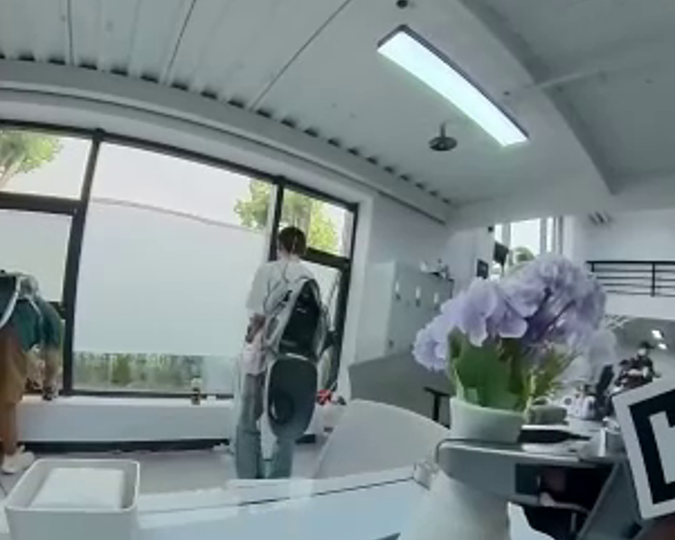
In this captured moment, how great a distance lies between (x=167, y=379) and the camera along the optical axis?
260.4 centimetres

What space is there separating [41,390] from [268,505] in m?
2.66

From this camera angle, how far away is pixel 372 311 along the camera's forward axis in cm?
334.7

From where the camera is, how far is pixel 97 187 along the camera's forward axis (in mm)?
2480

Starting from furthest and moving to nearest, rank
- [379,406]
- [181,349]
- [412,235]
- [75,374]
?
[412,235] > [181,349] > [75,374] > [379,406]

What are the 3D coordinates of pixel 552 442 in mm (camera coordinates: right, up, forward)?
(159, -112, 203)

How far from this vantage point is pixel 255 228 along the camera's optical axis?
10.696 ft

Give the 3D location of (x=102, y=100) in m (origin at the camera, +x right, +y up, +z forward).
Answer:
(-1.698, 1.415, 2.291)

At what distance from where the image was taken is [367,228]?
3.73m

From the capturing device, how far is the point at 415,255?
4051mm

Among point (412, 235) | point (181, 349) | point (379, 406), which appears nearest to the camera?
point (379, 406)

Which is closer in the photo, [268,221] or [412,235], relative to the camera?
[268,221]

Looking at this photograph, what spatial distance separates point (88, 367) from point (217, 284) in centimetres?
131.2

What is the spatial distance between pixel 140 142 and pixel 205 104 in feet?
2.09

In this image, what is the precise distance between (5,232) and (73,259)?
588mm

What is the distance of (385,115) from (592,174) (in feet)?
6.02

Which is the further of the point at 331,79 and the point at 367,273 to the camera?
the point at 367,273

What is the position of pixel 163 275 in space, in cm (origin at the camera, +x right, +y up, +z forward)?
(-145.7, 1.4, 270.6)

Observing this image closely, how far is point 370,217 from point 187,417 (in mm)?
2672

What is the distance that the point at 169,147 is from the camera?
2.85 m

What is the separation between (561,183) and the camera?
3246 millimetres

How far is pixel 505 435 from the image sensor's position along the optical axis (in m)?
0.21

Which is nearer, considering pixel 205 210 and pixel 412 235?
pixel 205 210
